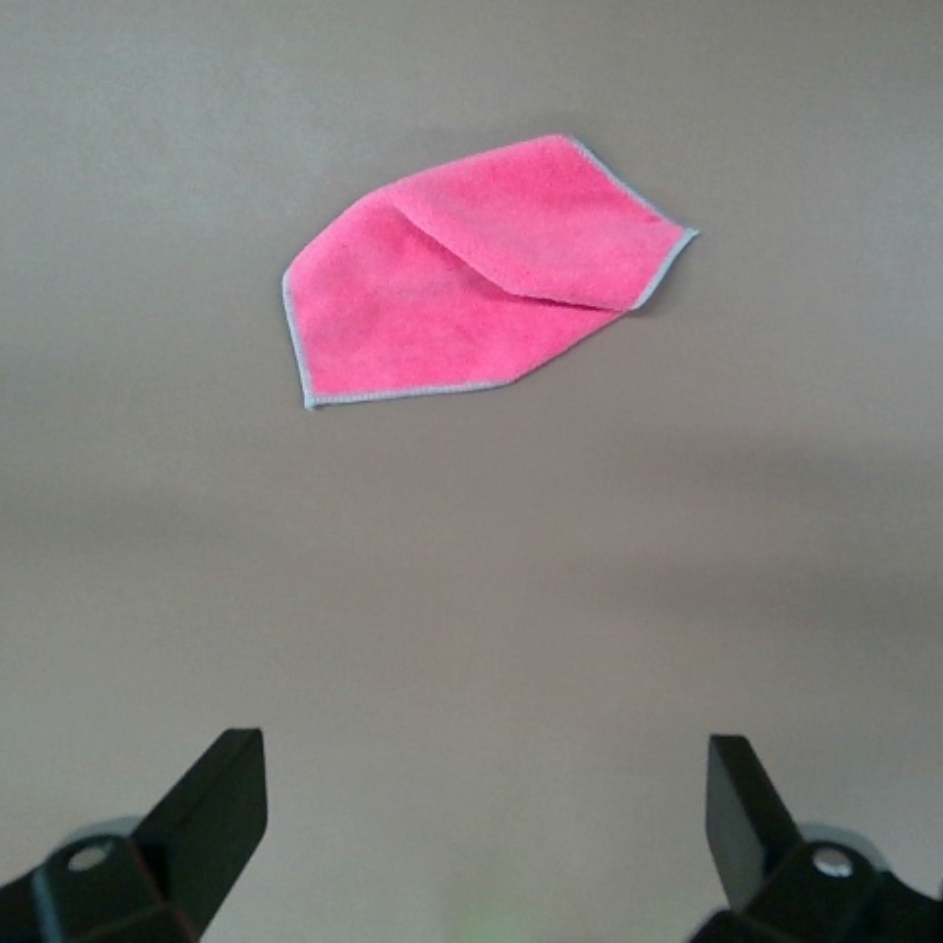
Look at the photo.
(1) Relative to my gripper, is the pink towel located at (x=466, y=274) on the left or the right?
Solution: The answer is left.
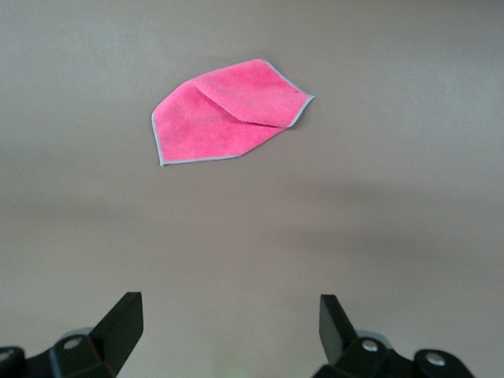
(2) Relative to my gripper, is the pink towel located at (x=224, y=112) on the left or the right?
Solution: The answer is left.
